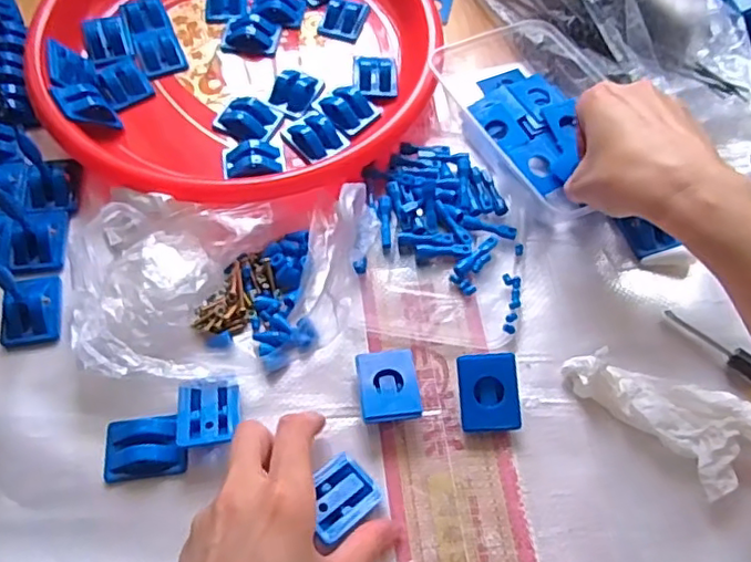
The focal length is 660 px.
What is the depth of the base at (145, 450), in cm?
36.5
